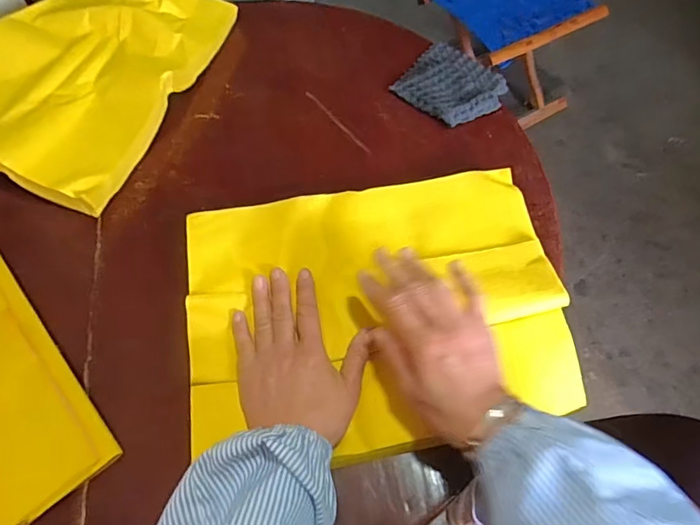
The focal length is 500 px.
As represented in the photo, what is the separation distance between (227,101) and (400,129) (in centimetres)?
22.8

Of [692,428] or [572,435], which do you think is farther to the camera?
[692,428]

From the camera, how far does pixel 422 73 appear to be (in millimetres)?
652

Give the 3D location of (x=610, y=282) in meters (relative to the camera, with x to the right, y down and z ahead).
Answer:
(0.587, 0.044, 1.077)

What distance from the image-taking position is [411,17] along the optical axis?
180.6 cm

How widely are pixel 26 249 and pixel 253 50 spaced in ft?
1.23

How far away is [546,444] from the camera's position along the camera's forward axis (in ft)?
1.06

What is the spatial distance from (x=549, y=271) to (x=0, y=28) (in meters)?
0.73

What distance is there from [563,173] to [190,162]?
1.22 m

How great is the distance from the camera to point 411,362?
1.297ft

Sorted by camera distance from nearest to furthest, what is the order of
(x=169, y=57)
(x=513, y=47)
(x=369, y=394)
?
(x=369, y=394) → (x=169, y=57) → (x=513, y=47)

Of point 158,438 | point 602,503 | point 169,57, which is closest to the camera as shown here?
point 602,503

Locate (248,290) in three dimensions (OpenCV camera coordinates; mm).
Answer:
(-100, 28, 506)

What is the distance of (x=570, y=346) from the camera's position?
470 millimetres

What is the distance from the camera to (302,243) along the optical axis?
523 millimetres

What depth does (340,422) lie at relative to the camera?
0.42 metres

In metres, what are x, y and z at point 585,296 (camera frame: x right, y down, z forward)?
(0.530, 0.077, 1.079)

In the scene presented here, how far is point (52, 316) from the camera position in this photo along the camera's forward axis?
51.6 centimetres

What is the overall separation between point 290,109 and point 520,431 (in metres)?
0.48

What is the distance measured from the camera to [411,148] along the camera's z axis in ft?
2.00

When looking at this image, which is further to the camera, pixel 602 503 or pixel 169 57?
pixel 169 57

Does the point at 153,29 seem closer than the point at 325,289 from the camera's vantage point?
No

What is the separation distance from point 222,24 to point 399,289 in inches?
19.74
